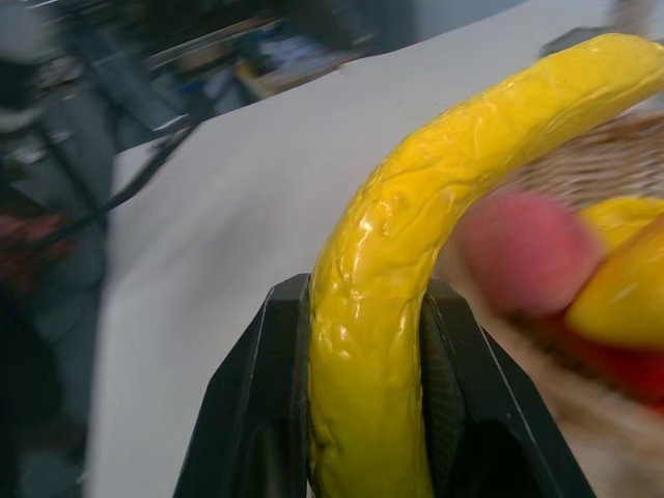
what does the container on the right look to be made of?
woven wicker or similar
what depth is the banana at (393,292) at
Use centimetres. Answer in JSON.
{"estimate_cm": 6.9}
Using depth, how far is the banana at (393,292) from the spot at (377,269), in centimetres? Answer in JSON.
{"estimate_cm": 0.5}
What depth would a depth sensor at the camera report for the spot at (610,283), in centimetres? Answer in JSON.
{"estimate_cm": 18.3}
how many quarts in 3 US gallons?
12 quarts
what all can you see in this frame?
A shiny yellow banana between dark gripper fingers, a basket with a pinkish-red round fruit and yellow fruit, a white table, and blurry clutter in the background.
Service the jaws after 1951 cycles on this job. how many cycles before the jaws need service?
The jaws need service after 1951 cycles.
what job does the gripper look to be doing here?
picking or placing a banana
